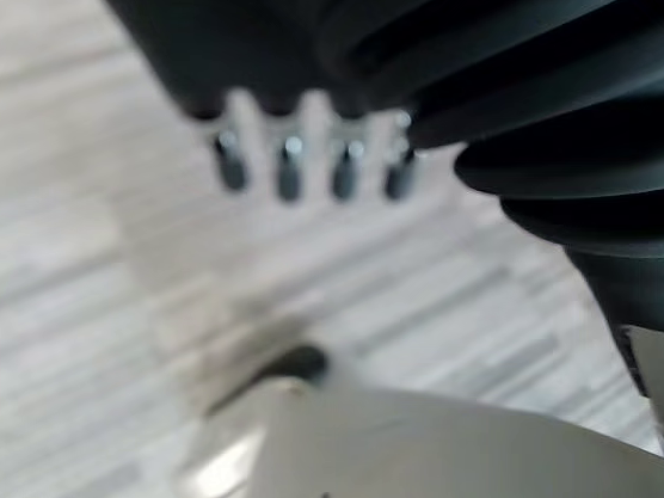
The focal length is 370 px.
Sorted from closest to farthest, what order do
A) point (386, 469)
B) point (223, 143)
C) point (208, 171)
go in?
point (223, 143) → point (386, 469) → point (208, 171)

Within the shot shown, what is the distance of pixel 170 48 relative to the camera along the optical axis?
0.090 m

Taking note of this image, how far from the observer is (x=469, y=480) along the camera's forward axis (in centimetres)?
15.6

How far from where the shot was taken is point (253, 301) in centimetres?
55.2

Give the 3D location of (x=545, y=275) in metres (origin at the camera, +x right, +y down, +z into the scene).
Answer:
(0.384, 0.048, 0.674)

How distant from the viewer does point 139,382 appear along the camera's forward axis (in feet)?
1.608

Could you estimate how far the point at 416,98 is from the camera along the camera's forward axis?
96 millimetres

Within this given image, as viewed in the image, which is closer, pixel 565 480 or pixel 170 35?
pixel 170 35

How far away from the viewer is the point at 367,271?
605 mm

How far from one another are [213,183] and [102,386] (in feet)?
1.070

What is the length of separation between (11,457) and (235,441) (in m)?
0.328

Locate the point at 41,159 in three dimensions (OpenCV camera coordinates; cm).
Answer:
(-43.2, -13.3, 56.4)

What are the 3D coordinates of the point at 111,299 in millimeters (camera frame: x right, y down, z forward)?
(-305, 70, 516)

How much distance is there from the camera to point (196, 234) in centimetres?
56.8

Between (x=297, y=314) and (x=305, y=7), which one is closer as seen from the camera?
(x=305, y=7)

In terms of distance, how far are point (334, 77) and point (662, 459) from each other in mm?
187

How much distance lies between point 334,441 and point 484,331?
453 mm

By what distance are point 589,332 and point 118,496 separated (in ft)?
2.497

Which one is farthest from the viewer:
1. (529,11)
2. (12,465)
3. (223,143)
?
(12,465)

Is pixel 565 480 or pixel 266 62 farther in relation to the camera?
pixel 565 480

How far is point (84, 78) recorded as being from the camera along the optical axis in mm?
617

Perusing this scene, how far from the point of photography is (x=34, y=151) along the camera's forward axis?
0.565 metres

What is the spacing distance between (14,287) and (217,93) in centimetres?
56.7
